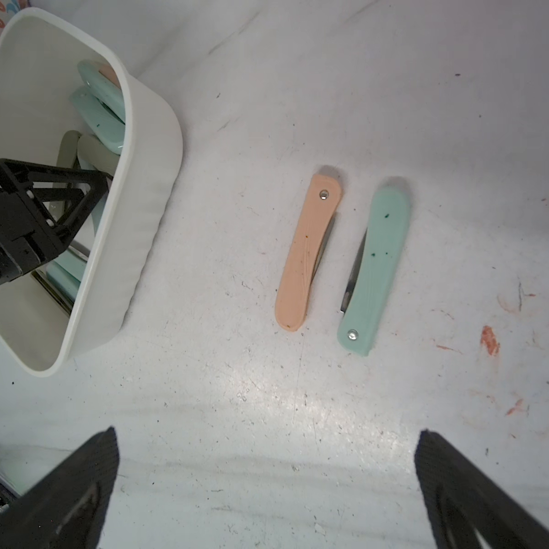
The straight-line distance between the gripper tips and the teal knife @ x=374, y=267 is 12 centimeters.
